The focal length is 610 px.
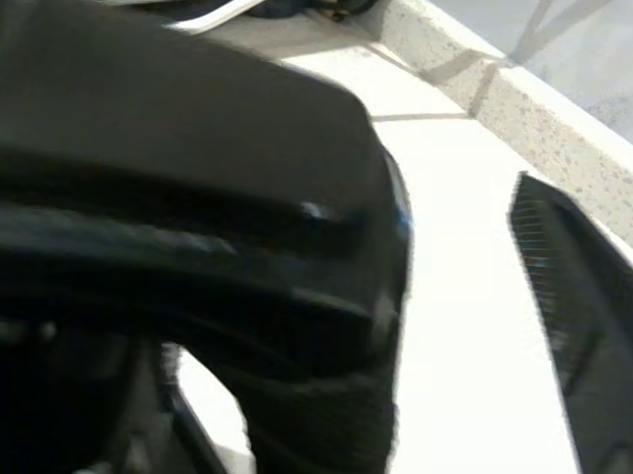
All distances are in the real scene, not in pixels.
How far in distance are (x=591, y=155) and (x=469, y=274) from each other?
0.14m

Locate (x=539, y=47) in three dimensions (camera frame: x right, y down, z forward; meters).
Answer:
(0.152, -0.130, 0.404)

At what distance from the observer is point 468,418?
9.80 inches

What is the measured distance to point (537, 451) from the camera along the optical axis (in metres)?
0.25

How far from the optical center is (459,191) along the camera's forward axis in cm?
35.4

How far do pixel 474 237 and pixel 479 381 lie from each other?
0.09m

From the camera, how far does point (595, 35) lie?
1.238 ft

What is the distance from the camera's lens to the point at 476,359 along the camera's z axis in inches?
10.63

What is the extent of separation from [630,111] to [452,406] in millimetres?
239

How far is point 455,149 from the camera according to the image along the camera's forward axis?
38.9 centimetres

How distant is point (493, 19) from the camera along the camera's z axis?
1.383 ft

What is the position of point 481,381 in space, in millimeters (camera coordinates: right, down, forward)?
(71, 63, 263)

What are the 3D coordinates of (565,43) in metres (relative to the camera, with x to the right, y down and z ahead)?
(0.164, -0.128, 0.392)

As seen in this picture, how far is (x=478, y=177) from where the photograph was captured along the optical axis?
14.60 inches

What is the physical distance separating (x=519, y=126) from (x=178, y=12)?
0.813 feet

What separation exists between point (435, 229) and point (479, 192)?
5.2 centimetres

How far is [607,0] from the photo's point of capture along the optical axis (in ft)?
1.20

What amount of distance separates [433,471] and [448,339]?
64 mm
